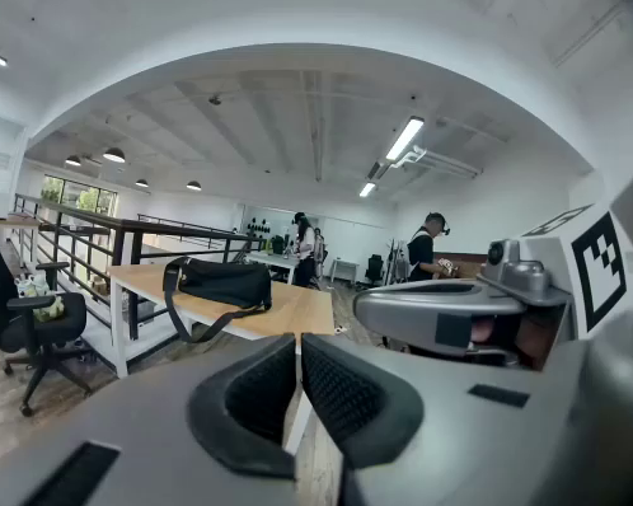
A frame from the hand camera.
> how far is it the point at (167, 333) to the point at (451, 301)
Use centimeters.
About 191.5 cm
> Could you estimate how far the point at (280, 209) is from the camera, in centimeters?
About 600.9 cm
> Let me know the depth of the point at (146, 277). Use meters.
About 0.782 m
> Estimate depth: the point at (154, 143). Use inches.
About 167.5 in
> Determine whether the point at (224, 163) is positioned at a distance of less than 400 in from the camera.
Yes
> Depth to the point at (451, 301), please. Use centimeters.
About 9.1 cm
